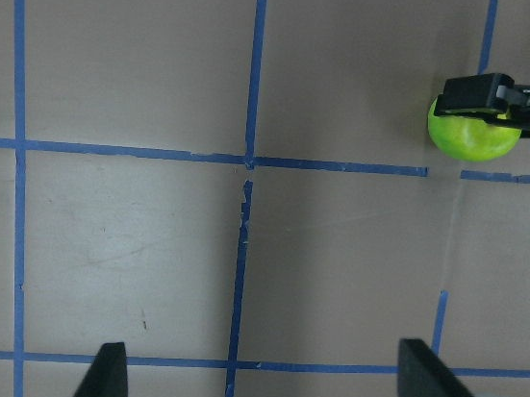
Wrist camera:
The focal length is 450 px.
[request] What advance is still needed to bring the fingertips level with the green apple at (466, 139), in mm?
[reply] The green apple at (466, 139) is 277 mm ahead.
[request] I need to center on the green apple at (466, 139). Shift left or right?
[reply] For the green apple at (466, 139), it's right.
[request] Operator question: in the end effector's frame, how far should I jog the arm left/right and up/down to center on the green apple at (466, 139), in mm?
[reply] Move the gripper 217 mm right and 75 mm up.
